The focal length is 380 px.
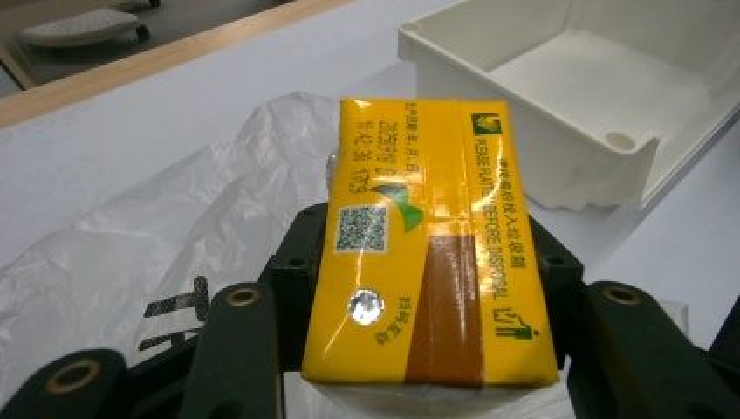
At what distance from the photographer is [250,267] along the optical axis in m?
0.241

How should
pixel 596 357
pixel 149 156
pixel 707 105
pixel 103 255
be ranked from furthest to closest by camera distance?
pixel 707 105, pixel 149 156, pixel 103 255, pixel 596 357

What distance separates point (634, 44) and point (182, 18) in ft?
6.107

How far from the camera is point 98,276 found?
23.5cm

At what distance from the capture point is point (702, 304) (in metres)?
0.229

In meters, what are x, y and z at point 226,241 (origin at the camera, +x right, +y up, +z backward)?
(-0.095, -0.022, -0.251)

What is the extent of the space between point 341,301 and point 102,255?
0.237 meters

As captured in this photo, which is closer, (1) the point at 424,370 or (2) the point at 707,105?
(1) the point at 424,370

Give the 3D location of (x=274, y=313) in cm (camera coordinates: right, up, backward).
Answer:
(-1.7, -1.8, -6.6)

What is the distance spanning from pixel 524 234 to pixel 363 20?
46.3 cm

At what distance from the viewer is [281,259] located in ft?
0.255

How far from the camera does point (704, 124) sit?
0.321 m

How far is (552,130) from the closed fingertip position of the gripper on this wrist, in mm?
164

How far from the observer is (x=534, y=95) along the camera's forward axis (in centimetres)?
36.7

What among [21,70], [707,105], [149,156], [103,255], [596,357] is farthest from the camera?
[21,70]

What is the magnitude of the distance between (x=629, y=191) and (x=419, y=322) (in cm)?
23.6

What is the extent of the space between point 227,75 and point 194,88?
0.117 feet

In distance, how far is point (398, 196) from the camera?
0.084 meters

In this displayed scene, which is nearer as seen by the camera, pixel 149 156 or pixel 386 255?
pixel 386 255

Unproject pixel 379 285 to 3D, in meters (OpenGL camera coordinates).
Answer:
(0.002, -0.015, -0.073)

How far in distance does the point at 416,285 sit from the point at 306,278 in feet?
0.071

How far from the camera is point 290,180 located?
28.6 centimetres

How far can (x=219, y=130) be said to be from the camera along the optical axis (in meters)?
0.336

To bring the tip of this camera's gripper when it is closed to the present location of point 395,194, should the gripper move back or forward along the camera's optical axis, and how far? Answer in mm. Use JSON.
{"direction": "back", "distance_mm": 29}

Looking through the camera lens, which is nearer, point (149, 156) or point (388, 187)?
point (388, 187)

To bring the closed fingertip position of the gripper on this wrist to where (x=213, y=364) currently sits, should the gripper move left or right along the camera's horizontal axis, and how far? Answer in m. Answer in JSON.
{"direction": "left", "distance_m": 0.033}

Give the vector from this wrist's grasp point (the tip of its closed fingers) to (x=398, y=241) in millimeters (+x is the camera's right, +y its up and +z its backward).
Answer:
(-5, 0, 34)
